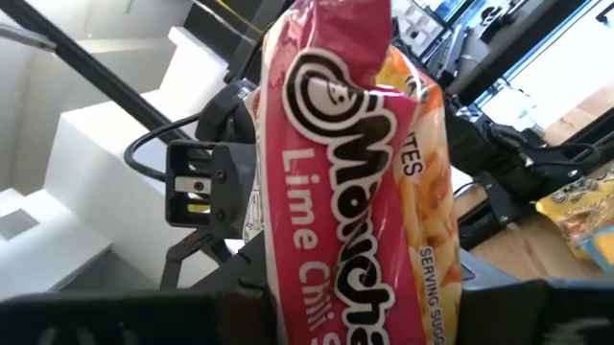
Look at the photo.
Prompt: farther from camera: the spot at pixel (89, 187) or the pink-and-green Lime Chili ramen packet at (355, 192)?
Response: The spot at pixel (89, 187).

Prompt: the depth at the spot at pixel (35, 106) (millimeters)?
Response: 2510 millimeters.

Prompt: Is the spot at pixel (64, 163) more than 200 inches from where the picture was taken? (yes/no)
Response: No.

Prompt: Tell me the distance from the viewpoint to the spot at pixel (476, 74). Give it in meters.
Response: 0.497 meters.

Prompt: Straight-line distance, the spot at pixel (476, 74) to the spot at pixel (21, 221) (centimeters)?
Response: 364.9 centimeters.

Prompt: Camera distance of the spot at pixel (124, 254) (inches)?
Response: 118.8 inches.

